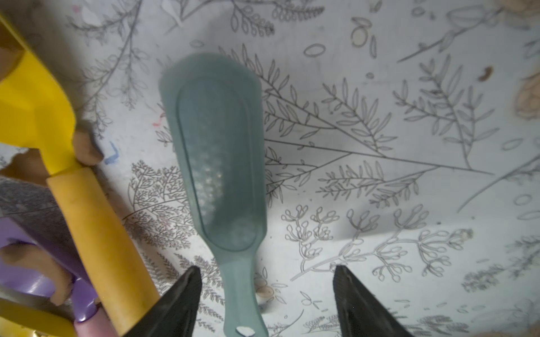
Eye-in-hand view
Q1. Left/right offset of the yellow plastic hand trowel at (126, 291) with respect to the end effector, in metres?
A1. left 0.079 m

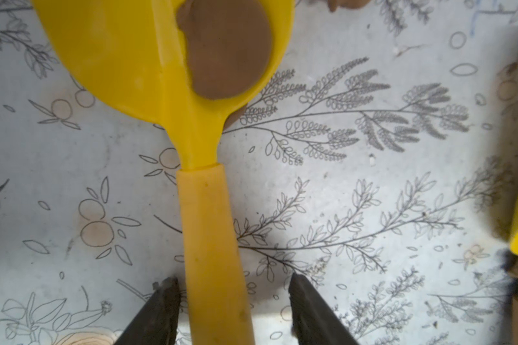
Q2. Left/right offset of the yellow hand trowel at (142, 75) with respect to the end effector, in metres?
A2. left 0.028 m

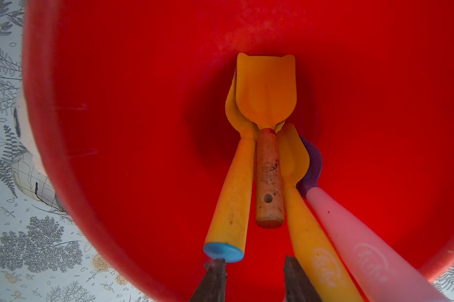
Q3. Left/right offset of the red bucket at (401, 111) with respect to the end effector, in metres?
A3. right 0.105 m

